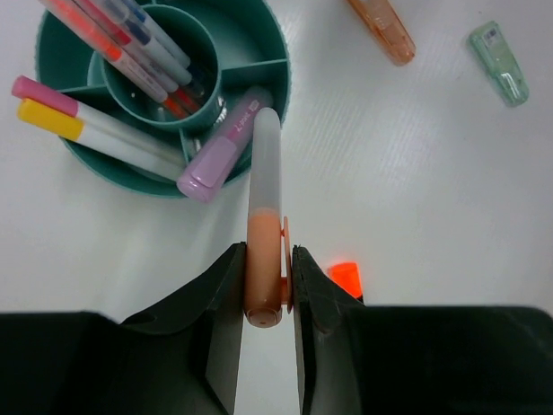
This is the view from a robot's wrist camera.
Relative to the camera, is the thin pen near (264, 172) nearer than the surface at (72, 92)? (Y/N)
Y.
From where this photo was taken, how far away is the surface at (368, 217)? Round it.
~0.34 metres.
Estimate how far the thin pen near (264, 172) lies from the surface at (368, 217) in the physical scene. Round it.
~0.20 metres.
